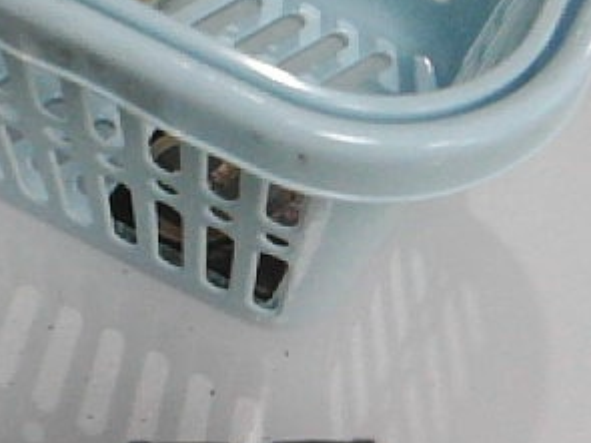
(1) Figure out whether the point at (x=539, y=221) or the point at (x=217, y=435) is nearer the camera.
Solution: The point at (x=217, y=435).
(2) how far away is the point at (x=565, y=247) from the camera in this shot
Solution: 42.2 cm.
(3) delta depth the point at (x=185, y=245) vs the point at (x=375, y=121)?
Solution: 12.5 cm.
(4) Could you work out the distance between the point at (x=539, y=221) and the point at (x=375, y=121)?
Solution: 23.3 cm.
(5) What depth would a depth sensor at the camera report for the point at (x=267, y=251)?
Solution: 30.8 cm.
